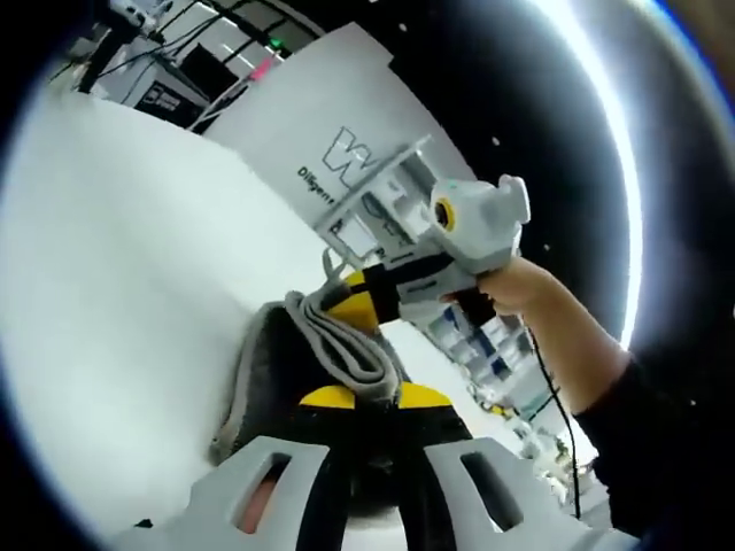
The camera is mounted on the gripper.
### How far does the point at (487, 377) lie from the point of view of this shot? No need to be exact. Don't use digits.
three hundred sixty-six centimetres

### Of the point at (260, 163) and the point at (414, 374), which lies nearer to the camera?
the point at (414, 374)

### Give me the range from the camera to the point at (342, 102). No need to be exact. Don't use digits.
two hundred twenty-one centimetres

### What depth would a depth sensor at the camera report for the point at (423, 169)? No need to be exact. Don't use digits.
two hundred twenty-two centimetres

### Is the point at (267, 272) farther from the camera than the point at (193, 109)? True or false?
false

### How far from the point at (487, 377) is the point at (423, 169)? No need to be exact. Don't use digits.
three hundred fifty-three centimetres

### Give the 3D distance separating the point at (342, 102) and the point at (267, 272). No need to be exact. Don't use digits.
two hundred seventy centimetres

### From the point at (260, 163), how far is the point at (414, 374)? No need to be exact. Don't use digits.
two hundred fifty-eight centimetres

